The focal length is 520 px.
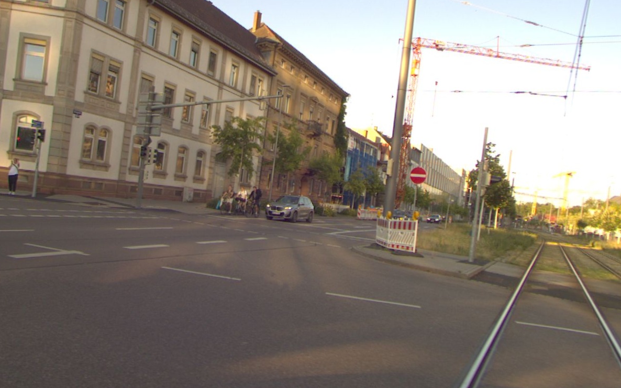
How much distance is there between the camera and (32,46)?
25.7 metres

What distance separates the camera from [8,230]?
1146cm

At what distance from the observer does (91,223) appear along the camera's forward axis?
628 inches

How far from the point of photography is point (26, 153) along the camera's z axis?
84.5 feet

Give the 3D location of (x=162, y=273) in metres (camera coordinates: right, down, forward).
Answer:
(-2.47, 1.27, 8.35)

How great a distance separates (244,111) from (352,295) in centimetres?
3696

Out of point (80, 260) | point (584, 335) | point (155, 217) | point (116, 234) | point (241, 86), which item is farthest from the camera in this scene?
point (241, 86)

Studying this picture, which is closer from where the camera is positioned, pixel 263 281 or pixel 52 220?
pixel 263 281

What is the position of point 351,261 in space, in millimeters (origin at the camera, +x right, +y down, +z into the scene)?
(1043, 1723, 13811)

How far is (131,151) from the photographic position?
103ft

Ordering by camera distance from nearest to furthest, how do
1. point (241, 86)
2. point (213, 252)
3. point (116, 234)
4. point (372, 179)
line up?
point (213, 252) → point (116, 234) → point (241, 86) → point (372, 179)

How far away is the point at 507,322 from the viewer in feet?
27.4

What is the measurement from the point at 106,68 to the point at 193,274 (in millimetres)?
23218

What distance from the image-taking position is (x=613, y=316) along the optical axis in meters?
10.6

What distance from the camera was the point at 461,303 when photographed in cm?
932

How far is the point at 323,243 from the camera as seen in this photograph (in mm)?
19011

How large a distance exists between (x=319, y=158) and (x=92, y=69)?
3707 cm

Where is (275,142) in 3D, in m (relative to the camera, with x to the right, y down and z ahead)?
(-3.06, -4.24, 44.44)

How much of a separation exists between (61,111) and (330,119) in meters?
42.2

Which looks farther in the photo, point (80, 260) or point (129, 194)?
point (129, 194)

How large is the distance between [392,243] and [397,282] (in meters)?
6.90

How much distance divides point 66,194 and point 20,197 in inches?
118

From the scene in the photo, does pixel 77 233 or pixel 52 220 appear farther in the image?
pixel 52 220
